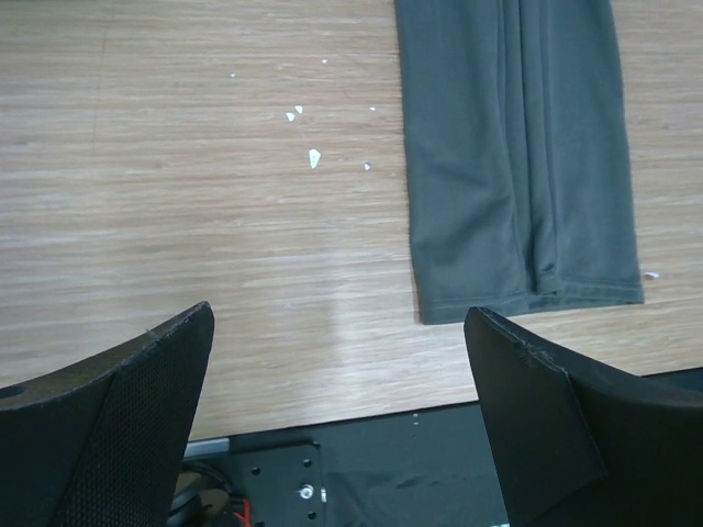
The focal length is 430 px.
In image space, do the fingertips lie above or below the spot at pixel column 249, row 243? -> below
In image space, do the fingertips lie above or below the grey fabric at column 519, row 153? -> below
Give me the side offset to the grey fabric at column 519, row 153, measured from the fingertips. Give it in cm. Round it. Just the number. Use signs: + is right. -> 16
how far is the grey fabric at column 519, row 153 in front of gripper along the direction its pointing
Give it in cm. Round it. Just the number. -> 25
